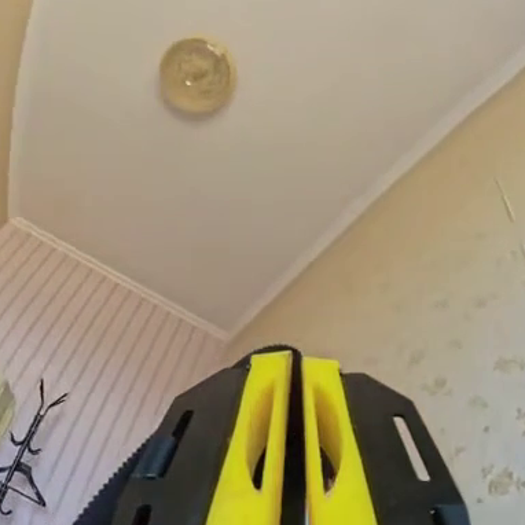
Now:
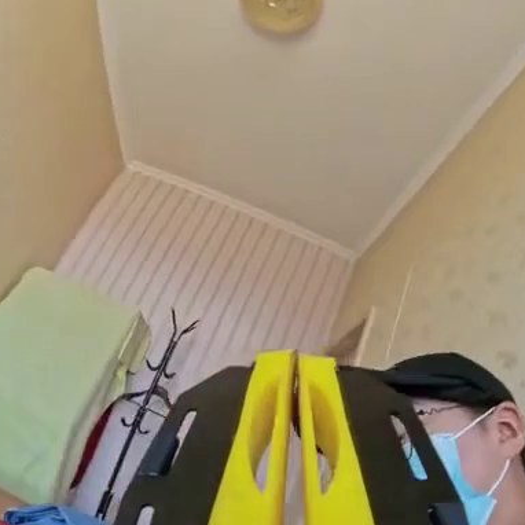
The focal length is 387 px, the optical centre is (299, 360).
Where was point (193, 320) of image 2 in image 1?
[61, 393]
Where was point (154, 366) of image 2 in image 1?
[18, 440]
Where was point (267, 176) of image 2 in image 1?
[149, 251]
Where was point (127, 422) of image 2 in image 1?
out of view
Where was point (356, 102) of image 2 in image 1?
[246, 188]
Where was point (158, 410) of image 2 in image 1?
[21, 488]
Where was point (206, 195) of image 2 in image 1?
[86, 263]
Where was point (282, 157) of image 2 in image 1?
[167, 233]
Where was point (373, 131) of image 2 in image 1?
[258, 217]
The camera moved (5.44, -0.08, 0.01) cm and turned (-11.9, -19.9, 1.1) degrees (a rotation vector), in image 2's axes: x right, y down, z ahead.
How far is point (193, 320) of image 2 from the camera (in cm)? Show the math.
Match in image 1: (61, 393)
Lens distortion: too large to triangulate
Depth ≈ 294.4 cm
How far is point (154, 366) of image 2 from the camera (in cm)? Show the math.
Match in image 1: (18, 440)
Lens distortion: too large to triangulate
Depth ≈ 268.1 cm
